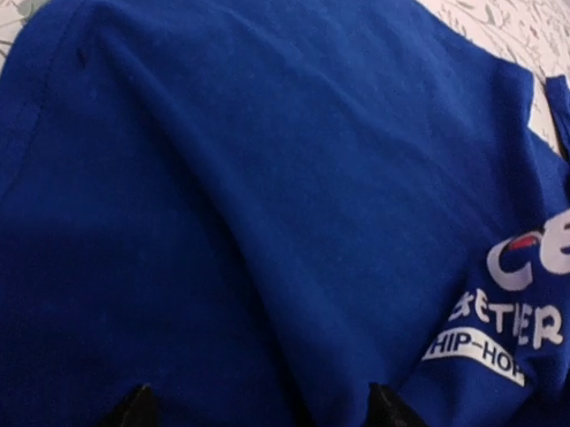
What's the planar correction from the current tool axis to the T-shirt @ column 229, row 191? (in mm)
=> Move the gripper 10 mm left and 40 mm up.
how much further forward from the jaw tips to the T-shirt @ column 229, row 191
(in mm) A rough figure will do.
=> 47 mm in the pointing direction.
